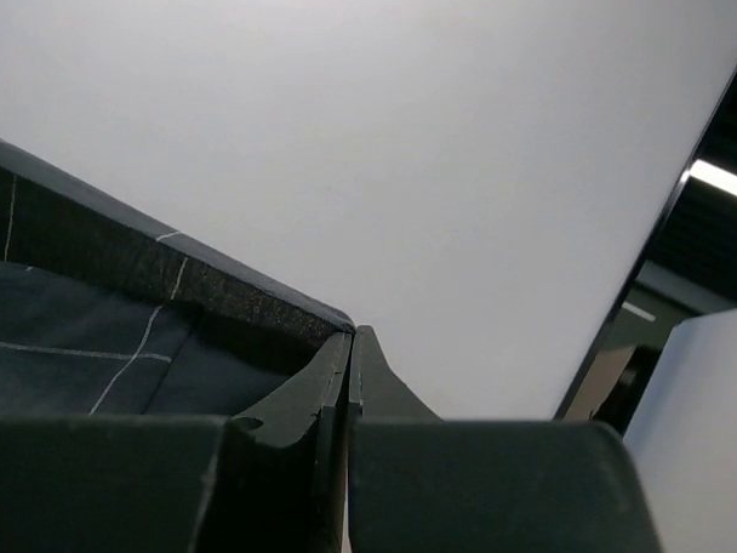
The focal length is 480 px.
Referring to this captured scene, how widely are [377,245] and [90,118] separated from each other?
42.5 centimetres

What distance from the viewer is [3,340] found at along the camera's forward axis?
20.0 centimetres

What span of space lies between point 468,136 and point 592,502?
59.3cm

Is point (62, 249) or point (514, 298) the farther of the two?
point (514, 298)

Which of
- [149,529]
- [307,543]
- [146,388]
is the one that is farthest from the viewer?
[146,388]

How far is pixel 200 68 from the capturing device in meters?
0.60

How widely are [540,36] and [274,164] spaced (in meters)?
0.36

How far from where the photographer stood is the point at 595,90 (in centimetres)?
56.3

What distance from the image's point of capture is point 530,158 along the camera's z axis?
585mm

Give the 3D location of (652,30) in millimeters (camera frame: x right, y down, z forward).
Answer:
(332, -286, 544)

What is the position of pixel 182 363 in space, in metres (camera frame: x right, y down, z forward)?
(-0.076, 0.036, 0.195)

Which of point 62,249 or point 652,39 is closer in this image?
point 62,249

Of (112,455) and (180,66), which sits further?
(180,66)

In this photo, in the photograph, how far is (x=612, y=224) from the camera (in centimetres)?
60.5

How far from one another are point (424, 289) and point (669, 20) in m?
0.43

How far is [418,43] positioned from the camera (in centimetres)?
55.7

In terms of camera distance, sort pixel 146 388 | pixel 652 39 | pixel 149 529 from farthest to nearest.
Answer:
pixel 652 39 > pixel 146 388 > pixel 149 529

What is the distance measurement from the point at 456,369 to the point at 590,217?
0.27 meters

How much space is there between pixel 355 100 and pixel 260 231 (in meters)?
0.21

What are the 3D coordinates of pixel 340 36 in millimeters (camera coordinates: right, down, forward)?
(-34, -285, 563)

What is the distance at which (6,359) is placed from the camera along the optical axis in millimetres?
198

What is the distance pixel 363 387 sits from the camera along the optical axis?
0.09m

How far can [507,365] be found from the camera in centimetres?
66.5
